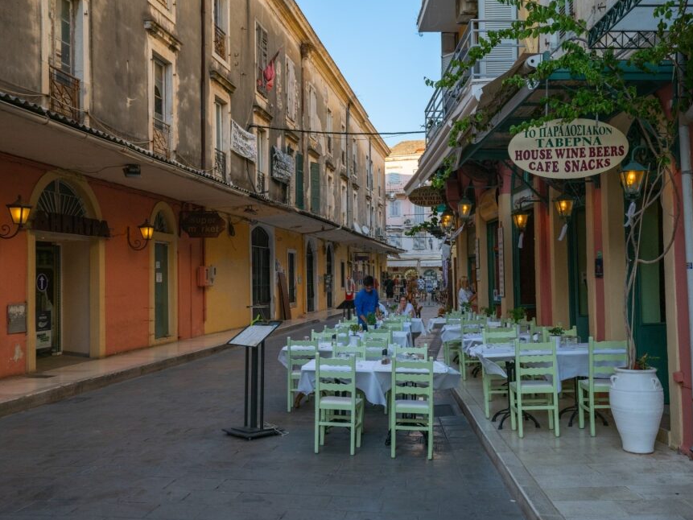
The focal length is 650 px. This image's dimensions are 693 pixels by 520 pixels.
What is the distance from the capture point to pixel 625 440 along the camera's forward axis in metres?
5.91

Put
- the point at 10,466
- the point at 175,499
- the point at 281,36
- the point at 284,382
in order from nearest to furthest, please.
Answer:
the point at 175,499 → the point at 10,466 → the point at 284,382 → the point at 281,36

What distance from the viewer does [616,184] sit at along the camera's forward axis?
7.79 metres

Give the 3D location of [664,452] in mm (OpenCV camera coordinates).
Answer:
(2919, 1770, 5857)

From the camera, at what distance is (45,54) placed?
1083 centimetres

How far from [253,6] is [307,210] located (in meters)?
8.66

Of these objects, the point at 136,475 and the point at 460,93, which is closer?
the point at 136,475

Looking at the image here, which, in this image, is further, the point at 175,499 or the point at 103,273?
the point at 103,273

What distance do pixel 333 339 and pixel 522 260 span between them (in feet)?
19.5

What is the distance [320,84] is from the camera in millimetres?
30298

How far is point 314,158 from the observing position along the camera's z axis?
94.4 feet

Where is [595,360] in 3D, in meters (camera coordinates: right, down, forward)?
(2.66, 1.07, 6.85)

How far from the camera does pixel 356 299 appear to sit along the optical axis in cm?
1163

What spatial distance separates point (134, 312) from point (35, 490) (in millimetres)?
9102

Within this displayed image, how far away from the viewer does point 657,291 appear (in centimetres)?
798

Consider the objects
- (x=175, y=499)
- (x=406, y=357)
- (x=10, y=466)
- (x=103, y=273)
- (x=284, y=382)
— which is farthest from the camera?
(x=103, y=273)

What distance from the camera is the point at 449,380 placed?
6.76 m

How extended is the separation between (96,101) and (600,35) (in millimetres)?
9498

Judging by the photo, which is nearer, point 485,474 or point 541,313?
point 485,474

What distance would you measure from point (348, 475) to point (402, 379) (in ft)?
3.61

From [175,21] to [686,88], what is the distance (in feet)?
42.3

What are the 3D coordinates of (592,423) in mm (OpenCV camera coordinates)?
(2524, 1670, 6565)

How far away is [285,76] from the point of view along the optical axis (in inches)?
961
